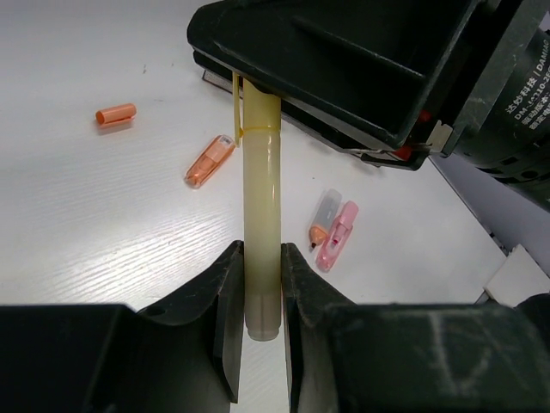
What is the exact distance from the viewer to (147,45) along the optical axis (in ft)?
1.50

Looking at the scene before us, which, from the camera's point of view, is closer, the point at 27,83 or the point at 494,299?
the point at 27,83

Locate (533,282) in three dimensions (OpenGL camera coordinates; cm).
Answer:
(45.6, -12.7, -59.3)

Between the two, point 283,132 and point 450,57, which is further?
point 283,132

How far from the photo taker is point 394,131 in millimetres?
107

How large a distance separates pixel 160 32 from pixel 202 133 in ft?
0.61

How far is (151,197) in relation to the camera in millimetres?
352

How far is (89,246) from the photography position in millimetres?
301

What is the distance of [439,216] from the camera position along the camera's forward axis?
571 mm

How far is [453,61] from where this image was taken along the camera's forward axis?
111mm

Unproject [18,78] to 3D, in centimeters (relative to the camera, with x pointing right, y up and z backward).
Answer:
(-27.1, 13.9, -34.9)

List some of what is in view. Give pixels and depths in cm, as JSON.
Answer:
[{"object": "orange highlighter", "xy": [208, 160], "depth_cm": 39.6}, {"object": "orange cap", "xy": [116, 114], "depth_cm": 36.1}, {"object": "table", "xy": [104, 224], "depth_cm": 31.7}, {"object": "pink highlighter", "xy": [337, 237], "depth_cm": 42.8}, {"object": "yellow highlighter", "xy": [259, 190], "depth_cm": 12.6}]

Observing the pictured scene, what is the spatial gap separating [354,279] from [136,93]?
0.35 m

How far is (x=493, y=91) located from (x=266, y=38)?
0.08 m

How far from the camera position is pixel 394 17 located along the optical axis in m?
0.11

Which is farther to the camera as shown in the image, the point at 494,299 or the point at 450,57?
the point at 494,299

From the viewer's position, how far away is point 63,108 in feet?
1.17

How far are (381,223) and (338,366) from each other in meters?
0.49
